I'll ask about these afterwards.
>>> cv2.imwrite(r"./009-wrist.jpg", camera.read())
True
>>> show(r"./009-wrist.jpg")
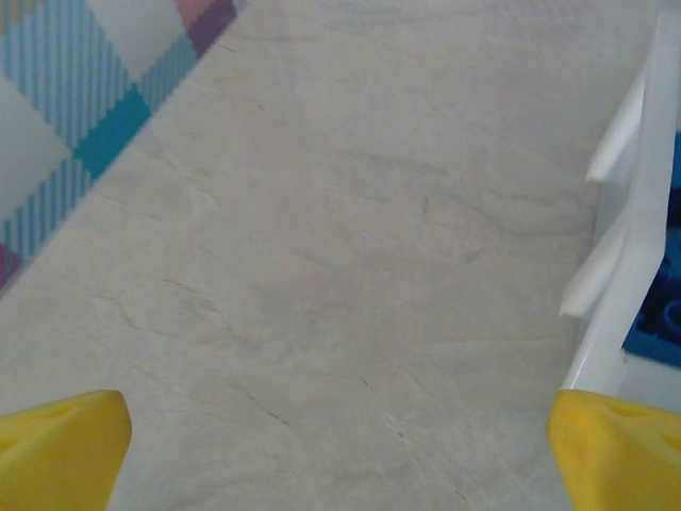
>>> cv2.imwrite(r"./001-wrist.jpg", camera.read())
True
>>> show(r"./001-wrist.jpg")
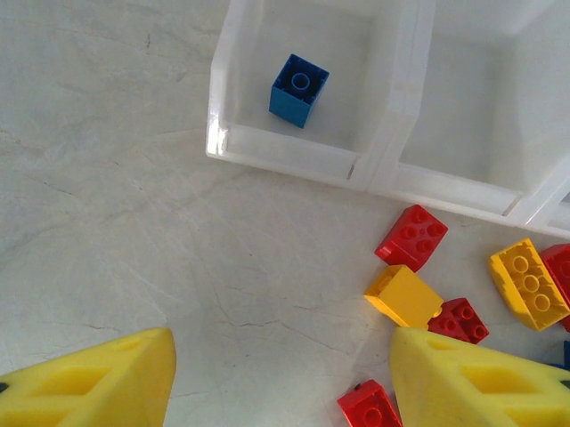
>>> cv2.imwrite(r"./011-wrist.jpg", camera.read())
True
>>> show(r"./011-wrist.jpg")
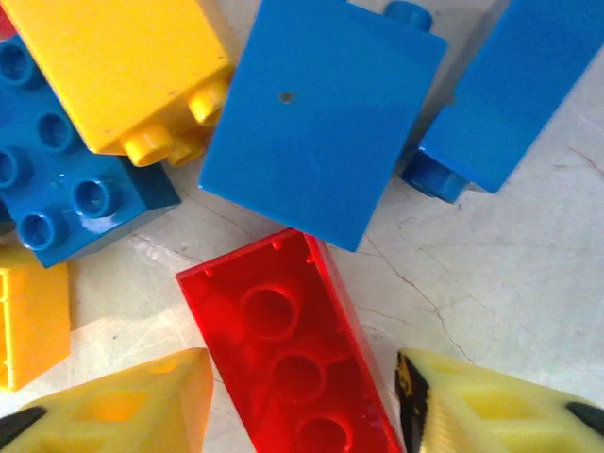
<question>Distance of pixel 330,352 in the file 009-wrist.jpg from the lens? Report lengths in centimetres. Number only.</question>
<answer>20.6</answer>
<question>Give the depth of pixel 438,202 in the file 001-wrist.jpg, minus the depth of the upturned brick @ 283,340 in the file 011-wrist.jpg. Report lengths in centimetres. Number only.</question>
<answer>17.4</answer>
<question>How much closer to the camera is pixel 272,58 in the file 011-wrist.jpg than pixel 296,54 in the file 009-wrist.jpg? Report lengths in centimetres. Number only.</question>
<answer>28.3</answer>
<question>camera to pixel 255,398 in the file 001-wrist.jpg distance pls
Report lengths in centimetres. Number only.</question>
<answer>25.3</answer>
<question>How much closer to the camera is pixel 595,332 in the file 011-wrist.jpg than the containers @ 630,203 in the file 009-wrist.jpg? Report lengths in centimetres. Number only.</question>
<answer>4.8</answer>
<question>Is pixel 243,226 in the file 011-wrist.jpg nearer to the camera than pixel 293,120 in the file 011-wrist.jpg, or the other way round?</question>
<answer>pixel 293,120 in the file 011-wrist.jpg</answer>
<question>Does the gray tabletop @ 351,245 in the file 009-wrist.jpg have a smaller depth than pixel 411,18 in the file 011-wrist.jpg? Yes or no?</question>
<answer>No</answer>
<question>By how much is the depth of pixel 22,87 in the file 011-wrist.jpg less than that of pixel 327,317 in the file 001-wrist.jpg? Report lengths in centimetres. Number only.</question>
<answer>18.7</answer>
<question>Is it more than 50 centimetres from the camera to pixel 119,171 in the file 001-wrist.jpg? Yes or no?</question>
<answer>No</answer>
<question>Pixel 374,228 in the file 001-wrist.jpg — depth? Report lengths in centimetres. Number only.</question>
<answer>28.3</answer>
